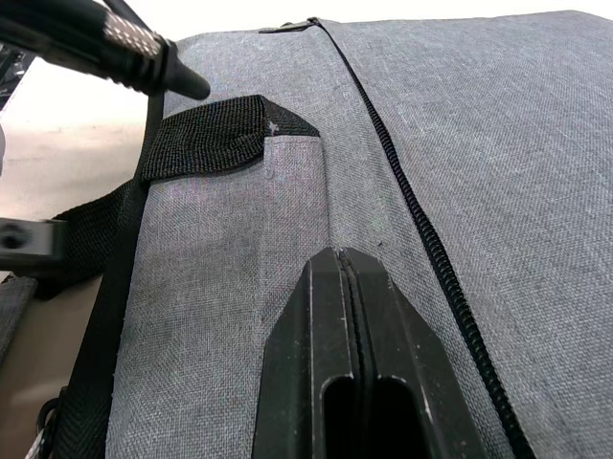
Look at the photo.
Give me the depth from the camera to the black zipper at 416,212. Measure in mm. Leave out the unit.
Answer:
102
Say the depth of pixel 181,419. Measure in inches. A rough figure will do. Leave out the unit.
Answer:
3
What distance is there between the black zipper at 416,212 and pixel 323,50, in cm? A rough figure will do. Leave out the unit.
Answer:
11
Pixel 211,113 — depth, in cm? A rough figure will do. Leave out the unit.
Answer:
14
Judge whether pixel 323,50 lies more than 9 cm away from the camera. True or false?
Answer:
true
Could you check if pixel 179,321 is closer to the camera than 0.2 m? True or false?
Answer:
true
